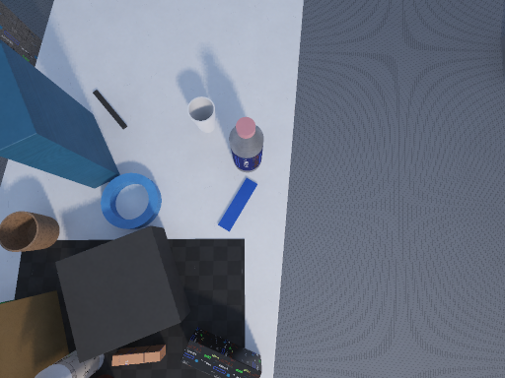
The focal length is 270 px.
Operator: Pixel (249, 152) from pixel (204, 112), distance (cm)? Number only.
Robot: 17.8
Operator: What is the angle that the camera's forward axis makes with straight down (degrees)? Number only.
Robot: 11
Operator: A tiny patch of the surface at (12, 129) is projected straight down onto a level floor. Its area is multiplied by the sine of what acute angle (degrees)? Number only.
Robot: 90
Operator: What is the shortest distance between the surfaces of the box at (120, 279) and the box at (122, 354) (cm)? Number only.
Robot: 1.5
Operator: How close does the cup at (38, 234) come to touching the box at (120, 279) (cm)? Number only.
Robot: 6.1
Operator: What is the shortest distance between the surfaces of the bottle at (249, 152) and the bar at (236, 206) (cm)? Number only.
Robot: 1.2
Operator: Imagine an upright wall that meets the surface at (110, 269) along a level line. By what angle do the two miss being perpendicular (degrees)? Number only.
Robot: 0
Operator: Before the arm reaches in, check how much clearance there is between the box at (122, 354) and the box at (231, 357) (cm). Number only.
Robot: 4.4
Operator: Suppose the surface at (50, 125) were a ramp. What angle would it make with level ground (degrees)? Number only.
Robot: 90
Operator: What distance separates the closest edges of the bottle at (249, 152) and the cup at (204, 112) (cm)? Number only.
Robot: 5.8
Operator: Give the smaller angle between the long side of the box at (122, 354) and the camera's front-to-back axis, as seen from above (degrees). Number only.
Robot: 85
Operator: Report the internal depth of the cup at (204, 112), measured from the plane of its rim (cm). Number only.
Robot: 7.4
